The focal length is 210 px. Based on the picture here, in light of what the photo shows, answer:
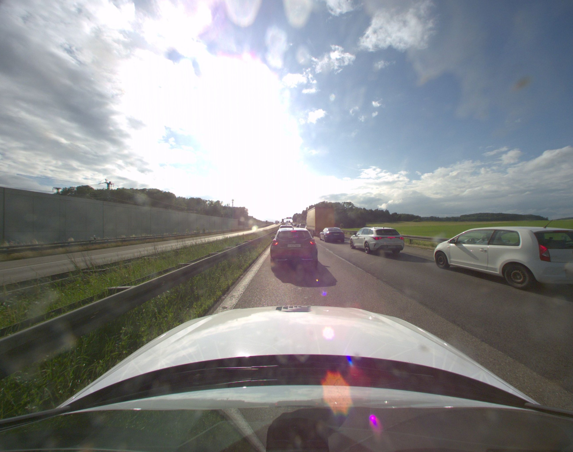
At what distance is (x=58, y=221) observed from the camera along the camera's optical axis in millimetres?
23361

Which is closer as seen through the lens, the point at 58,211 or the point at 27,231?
the point at 27,231

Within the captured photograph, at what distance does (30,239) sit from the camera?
2073 cm

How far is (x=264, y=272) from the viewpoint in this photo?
7.49 metres

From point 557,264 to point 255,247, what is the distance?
11619 millimetres

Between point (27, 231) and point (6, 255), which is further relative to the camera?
point (27, 231)

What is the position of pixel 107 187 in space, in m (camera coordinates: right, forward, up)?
(-47.06, 55.27, 9.44)

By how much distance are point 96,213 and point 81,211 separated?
2.07 metres

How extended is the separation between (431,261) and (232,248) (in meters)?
8.22

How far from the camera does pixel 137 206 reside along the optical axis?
117ft

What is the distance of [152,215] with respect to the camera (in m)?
39.8

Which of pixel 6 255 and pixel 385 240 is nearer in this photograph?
pixel 385 240

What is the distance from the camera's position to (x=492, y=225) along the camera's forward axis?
601 cm

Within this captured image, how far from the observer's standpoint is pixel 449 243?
283 inches

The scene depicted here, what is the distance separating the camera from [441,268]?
738 cm

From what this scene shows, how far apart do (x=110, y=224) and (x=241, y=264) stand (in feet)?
107

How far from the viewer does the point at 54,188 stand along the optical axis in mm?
54584

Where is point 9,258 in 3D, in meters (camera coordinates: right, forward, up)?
(-18.86, 14.38, -2.21)

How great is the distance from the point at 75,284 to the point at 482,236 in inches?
410

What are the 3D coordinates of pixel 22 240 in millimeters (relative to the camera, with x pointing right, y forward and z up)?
(-25070, 20056, -1472)

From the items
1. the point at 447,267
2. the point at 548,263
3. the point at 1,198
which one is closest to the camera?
the point at 548,263

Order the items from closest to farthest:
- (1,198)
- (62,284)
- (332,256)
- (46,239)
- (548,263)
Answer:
1. (62,284)
2. (548,263)
3. (332,256)
4. (1,198)
5. (46,239)

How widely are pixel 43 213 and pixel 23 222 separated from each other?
1.87m
